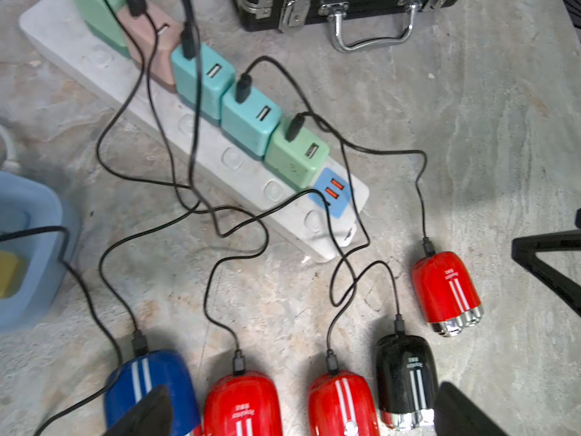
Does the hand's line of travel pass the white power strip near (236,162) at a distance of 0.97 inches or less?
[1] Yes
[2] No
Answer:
[2] No
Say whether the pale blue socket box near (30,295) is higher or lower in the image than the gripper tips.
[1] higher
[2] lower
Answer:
[1] higher
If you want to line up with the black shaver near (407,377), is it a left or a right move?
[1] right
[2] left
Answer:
[1] right
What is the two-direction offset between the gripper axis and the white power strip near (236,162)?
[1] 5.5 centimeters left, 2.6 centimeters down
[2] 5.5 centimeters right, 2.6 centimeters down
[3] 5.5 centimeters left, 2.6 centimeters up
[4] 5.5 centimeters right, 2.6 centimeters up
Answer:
[3] 5.5 centimeters left, 2.6 centimeters up
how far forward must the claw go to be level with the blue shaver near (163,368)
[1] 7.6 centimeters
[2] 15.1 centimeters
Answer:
[1] 7.6 centimeters
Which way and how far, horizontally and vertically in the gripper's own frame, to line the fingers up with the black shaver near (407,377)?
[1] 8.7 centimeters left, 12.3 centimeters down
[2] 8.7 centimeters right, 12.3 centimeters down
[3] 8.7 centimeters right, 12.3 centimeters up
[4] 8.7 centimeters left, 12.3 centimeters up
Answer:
[2] 8.7 centimeters right, 12.3 centimeters down
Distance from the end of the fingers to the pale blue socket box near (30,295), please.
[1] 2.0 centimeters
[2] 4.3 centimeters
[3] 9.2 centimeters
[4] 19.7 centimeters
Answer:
[4] 19.7 centimeters
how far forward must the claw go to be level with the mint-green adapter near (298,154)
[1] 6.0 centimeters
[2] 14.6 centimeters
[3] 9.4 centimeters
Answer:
[2] 14.6 centimeters
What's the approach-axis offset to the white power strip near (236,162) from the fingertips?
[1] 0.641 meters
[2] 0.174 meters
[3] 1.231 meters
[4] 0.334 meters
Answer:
[2] 0.174 meters
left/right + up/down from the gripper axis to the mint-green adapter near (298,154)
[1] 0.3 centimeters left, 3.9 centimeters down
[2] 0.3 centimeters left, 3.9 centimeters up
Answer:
[2] 0.3 centimeters left, 3.9 centimeters up
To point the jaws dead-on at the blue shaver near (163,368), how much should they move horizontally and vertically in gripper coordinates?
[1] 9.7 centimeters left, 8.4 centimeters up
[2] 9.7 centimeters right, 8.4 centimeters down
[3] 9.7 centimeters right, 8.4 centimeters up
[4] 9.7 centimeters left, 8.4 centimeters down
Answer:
[4] 9.7 centimeters left, 8.4 centimeters down
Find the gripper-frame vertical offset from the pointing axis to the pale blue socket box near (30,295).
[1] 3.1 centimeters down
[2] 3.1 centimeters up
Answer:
[1] 3.1 centimeters down
